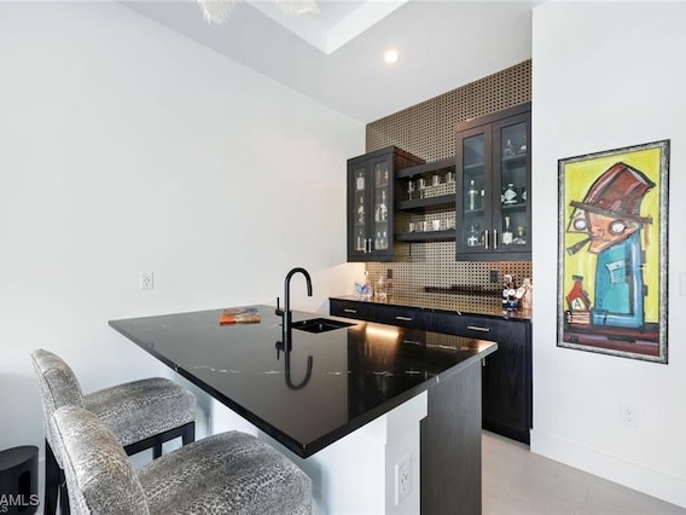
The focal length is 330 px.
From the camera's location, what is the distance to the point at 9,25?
6.02ft

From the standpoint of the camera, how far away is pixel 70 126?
2.02 m

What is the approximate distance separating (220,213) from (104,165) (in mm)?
832

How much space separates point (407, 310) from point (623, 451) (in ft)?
5.25

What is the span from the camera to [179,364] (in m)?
1.17

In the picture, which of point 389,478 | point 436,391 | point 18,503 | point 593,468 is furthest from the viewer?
point 593,468

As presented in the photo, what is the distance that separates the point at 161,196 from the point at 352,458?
222cm

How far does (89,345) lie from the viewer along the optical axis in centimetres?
207

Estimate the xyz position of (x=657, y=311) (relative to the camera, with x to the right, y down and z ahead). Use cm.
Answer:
(169, 29, 177)

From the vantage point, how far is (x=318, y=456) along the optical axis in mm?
1099

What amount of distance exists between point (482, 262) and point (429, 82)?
1.81 meters

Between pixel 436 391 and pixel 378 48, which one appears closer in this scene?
pixel 436 391

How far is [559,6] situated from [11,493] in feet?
13.6

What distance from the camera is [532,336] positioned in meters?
2.24

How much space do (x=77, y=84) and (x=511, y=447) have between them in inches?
147

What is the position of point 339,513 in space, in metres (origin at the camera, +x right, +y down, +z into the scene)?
(-0.01, 0.81, 1.03)

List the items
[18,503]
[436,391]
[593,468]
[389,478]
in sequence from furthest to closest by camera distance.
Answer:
[593,468] > [18,503] > [436,391] > [389,478]

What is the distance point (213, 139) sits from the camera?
2.68 metres

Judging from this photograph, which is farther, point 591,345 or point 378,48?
point 378,48

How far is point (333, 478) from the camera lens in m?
1.05

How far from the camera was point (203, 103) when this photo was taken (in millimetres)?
2627

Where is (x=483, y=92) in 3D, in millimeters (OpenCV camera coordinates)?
(1318, -1546, 3069)

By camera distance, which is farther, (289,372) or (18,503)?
(18,503)
